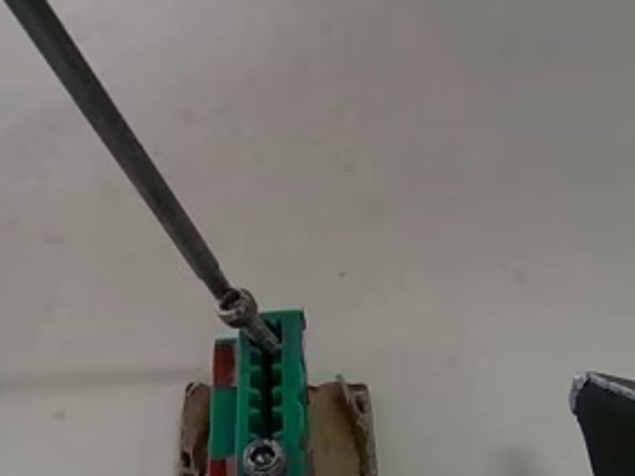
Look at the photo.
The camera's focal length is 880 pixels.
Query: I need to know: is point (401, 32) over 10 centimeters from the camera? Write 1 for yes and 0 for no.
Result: 1
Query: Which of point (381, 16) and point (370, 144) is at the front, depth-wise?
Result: Point (370, 144).
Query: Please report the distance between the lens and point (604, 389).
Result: Roughly 9.9 centimeters.
